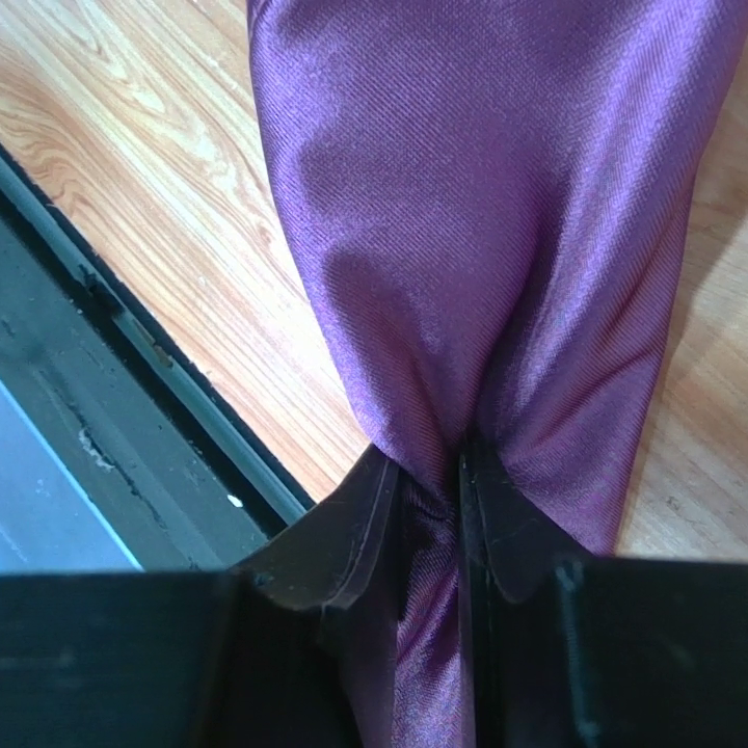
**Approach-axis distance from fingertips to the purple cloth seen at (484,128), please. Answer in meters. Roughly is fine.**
0.02 meters

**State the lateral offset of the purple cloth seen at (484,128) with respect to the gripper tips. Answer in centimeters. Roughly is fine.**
right: 1 centimeter

